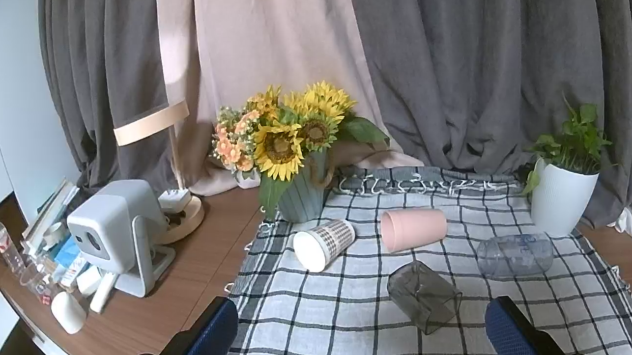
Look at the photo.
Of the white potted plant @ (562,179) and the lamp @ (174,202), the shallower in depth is the white potted plant.
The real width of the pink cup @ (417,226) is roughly 7 cm.
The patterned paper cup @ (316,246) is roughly 6 cm across.
